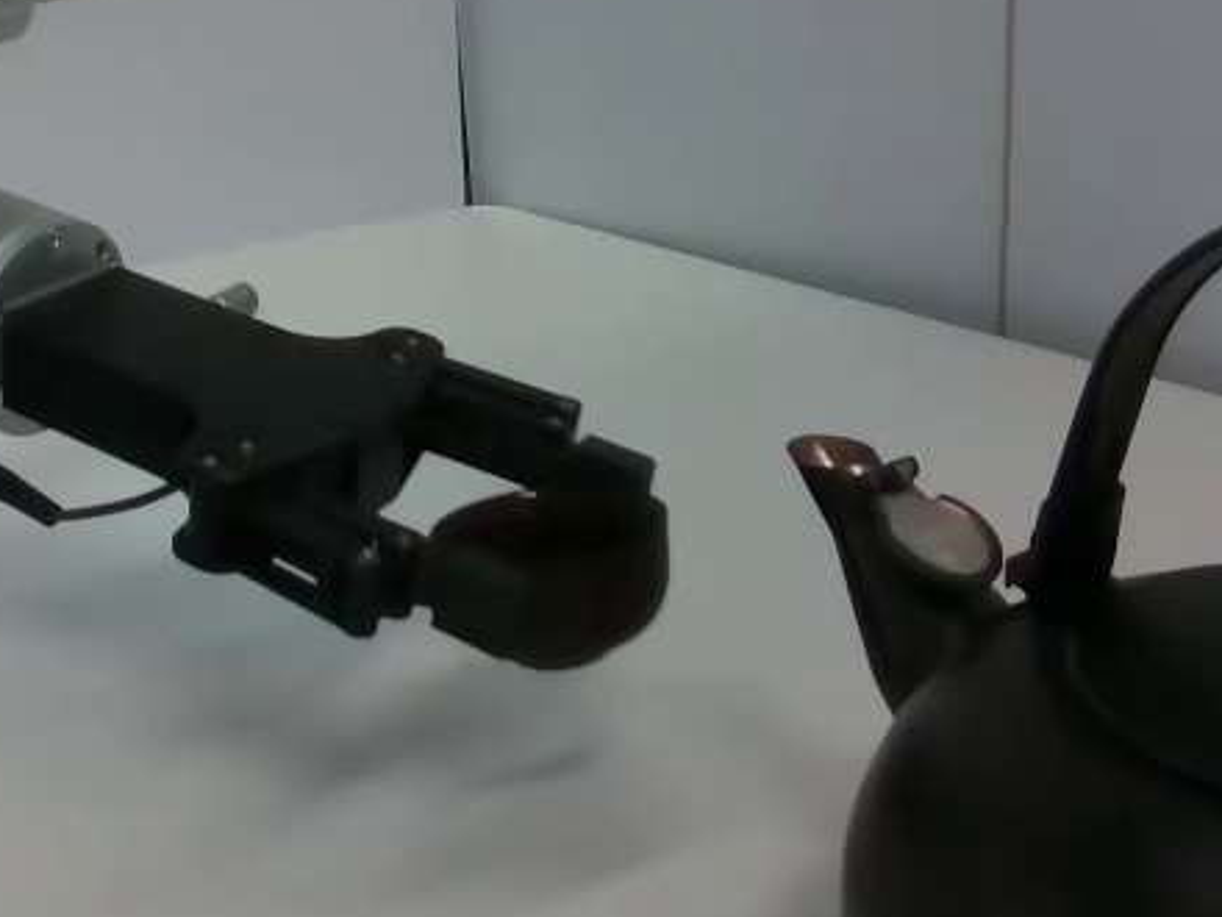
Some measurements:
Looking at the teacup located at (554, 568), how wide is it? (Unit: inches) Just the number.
2.1

